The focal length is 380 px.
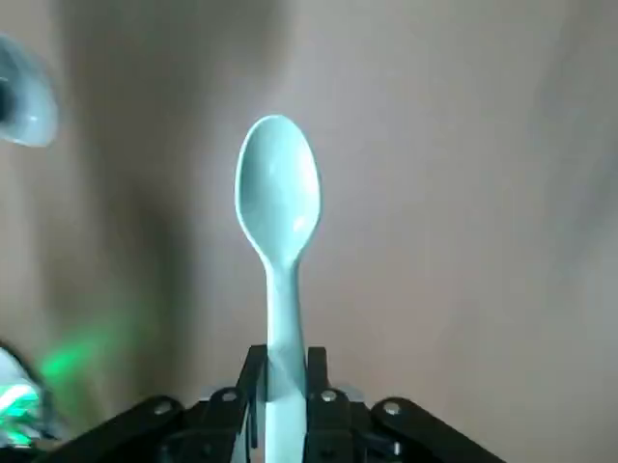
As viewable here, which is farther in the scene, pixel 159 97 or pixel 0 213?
pixel 0 213

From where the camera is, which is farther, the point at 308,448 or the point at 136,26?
the point at 136,26

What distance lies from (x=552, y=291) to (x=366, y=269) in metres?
0.148

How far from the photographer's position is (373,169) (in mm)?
308

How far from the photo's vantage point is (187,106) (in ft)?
1.164

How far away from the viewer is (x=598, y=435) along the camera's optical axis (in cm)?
31.4

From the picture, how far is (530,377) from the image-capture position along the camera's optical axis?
319mm

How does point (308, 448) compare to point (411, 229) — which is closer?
point (308, 448)

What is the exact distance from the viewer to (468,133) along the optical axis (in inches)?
10.69

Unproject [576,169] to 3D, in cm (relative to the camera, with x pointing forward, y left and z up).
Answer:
(25.4, -18.2, 4.4)

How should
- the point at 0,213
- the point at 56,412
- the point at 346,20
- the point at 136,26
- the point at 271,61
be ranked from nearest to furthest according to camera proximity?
1. the point at 346,20
2. the point at 271,61
3. the point at 136,26
4. the point at 0,213
5. the point at 56,412

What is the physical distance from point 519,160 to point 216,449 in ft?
0.885

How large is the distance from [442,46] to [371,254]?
17.2 centimetres

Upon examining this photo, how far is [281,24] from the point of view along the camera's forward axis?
0.295 m

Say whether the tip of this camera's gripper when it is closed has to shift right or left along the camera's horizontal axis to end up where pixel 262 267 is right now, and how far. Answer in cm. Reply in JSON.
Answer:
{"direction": "left", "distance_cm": 4.1}

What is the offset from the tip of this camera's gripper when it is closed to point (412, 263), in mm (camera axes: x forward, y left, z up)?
(168, -97, 28)

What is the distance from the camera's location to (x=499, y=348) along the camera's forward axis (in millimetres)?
320

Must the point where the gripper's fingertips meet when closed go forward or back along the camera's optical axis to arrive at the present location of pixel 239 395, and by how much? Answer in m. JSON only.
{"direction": "back", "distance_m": 0.046}

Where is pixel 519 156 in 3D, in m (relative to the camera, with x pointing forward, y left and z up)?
(0.264, -0.148, 0.054)

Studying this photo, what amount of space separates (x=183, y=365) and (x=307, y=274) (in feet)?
0.828

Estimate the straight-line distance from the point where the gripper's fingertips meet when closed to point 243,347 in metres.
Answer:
0.305

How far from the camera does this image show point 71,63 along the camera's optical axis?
39.1 cm

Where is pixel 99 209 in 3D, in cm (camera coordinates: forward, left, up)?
(45.8, 25.9, 2.9)

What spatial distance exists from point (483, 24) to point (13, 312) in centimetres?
78.9

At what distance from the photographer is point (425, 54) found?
26.4cm

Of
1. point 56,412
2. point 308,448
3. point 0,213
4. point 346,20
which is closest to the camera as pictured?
point 308,448

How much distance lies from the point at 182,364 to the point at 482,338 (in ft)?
1.239
